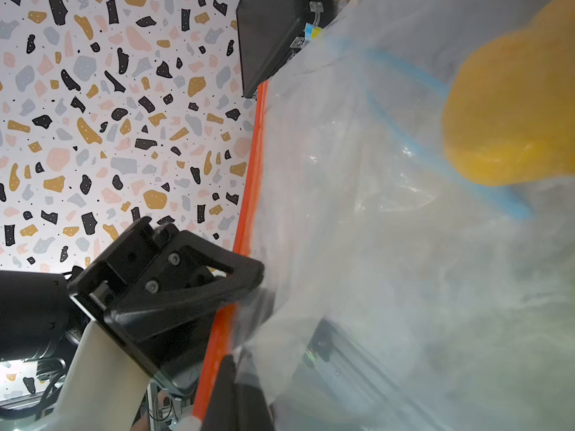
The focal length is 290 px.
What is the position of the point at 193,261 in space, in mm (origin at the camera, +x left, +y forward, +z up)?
(60, 172, -27)

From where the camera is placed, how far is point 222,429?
0.211 ft

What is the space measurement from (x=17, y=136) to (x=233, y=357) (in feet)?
2.867

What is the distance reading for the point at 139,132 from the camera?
2.379ft

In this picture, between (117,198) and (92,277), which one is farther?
(117,198)

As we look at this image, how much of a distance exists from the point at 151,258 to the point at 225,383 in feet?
0.379

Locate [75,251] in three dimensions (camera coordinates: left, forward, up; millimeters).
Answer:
(589, 704, -94)

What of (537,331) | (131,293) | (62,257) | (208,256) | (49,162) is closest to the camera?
(131,293)

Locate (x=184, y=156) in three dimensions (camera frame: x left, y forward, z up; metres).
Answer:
(0.300, 0.784, 0.161)

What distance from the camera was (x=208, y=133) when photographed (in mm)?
801

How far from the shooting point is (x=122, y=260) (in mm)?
160

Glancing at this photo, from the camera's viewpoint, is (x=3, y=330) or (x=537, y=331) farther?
(x=537, y=331)

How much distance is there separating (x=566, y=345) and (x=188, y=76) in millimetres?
828

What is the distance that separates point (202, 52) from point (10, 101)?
502 mm

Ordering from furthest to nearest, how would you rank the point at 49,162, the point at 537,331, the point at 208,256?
the point at 49,162
the point at 537,331
the point at 208,256

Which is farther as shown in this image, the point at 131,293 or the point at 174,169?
the point at 174,169

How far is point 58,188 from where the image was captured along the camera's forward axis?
0.665 meters

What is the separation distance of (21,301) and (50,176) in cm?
68.6

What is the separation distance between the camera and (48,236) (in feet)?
2.203

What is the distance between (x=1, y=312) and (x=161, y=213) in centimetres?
66.3

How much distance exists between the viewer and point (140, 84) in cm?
70.7

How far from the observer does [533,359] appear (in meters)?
0.265

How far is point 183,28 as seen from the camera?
2.385ft
